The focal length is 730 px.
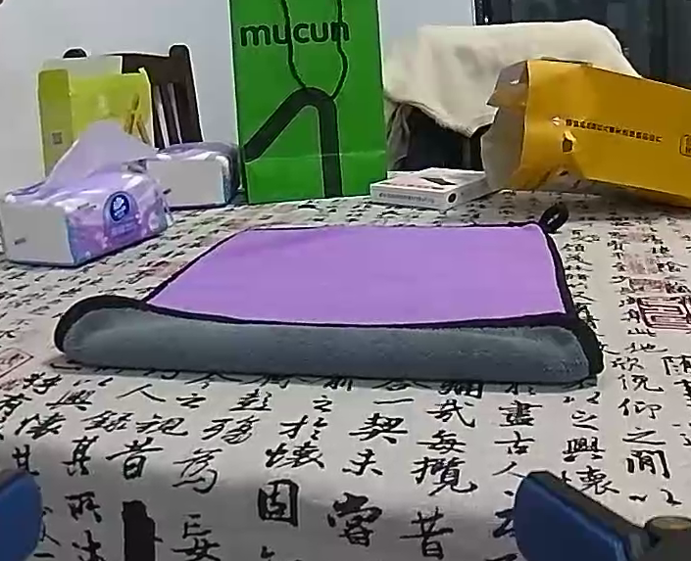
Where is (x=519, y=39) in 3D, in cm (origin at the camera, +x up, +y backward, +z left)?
(55.7, -159.6, -41.0)

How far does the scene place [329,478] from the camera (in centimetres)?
27.9

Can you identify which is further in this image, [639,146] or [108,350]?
[639,146]

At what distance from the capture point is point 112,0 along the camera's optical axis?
4.469 feet

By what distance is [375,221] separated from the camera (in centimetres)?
73.6

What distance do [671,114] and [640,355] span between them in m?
0.395

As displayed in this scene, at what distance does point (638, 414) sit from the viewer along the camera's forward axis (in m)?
0.317

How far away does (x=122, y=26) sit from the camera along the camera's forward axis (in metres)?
1.400

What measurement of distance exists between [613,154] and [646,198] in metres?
0.099

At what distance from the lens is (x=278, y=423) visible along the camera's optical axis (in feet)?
1.072

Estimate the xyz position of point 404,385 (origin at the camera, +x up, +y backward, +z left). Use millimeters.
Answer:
(-52, -359, -29)

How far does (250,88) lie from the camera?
0.823m

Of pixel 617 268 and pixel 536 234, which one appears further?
pixel 536 234

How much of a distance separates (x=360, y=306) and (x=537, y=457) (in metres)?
0.204

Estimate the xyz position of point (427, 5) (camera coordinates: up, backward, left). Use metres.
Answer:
(0.838, -2.108, -0.261)

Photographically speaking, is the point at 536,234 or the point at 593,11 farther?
the point at 593,11

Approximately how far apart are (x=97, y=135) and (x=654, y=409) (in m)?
0.523

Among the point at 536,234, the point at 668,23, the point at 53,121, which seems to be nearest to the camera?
the point at 536,234

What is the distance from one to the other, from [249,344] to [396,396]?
3.33 inches

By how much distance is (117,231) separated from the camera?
0.649m

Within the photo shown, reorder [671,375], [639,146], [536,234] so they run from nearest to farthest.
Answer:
[671,375] → [536,234] → [639,146]

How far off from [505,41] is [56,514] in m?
1.532

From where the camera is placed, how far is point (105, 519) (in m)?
0.304
